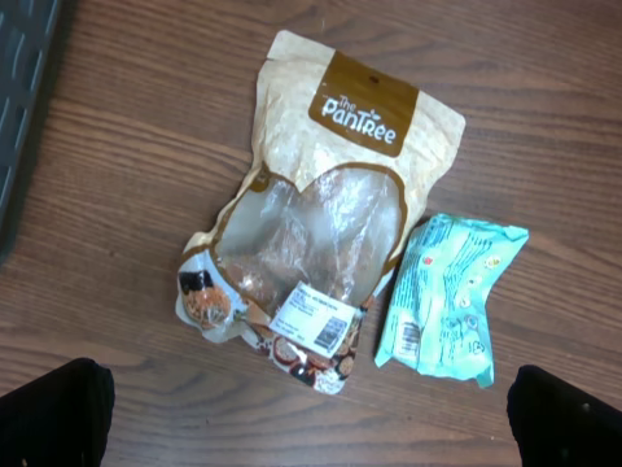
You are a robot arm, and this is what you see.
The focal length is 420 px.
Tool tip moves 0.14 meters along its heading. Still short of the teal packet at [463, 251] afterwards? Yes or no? Yes
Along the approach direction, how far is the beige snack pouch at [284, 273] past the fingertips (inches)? 6.5 inches
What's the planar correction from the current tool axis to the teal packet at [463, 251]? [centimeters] Right by 10.6 centimeters, then down by 6.4 centimeters
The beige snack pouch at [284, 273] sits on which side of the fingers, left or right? Left
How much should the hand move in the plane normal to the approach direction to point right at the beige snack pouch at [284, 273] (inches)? Left by 0.6 inches, then down by 2.8 inches
